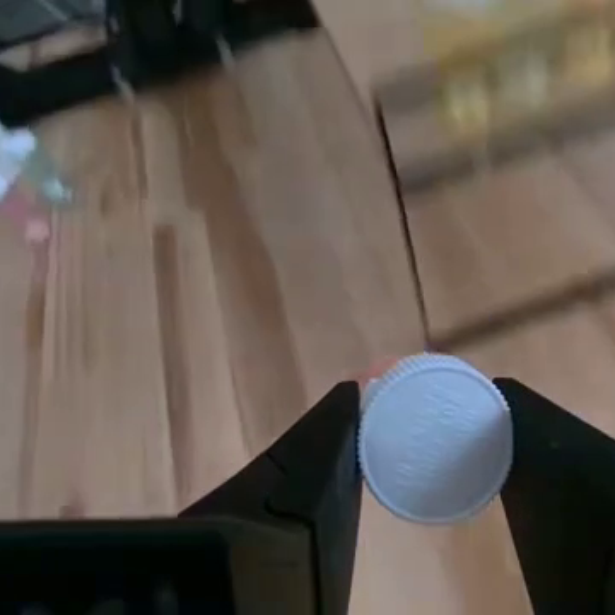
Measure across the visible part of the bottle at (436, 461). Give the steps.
Physical size ≈ 2.7 cm
Endpoints: (436, 354), (436, 523)
Apparent size = 523 − 354 = 169 px
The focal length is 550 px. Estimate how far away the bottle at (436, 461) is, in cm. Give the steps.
Depth = focal length × physical size / apparent size = 550 × 2.7 / 169 = 8.8 cm
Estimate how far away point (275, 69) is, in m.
0.530
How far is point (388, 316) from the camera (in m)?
0.350
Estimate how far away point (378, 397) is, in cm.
8.8
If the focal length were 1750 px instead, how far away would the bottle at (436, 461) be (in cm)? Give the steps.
Depth = focal length × physical size / apparent size = 1750 × 2.7 / 169 = 28.0 cm
